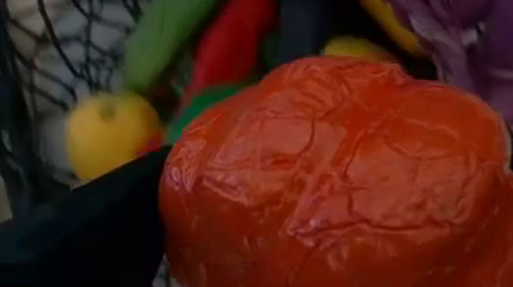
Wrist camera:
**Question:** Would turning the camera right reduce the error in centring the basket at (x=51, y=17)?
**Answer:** No.

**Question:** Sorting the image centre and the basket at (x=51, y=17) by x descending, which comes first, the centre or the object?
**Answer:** The centre.

